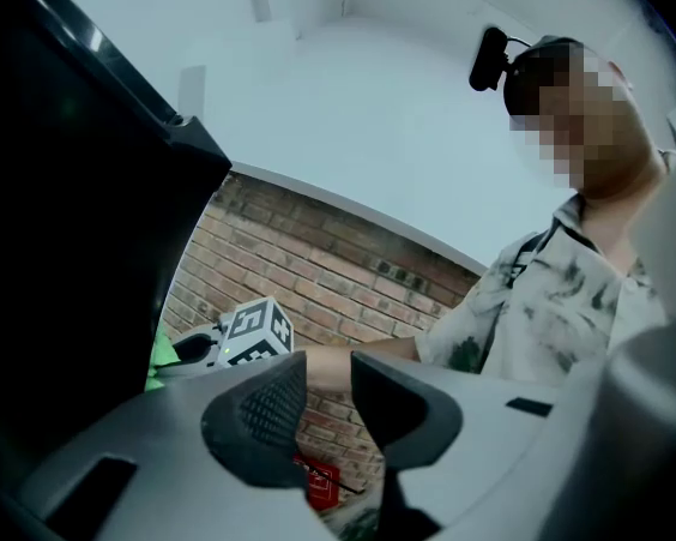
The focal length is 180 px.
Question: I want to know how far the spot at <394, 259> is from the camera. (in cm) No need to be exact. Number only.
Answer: 62

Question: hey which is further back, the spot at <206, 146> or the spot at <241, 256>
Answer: spot at <241, 256>

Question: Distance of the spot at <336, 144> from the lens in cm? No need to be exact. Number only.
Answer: 49

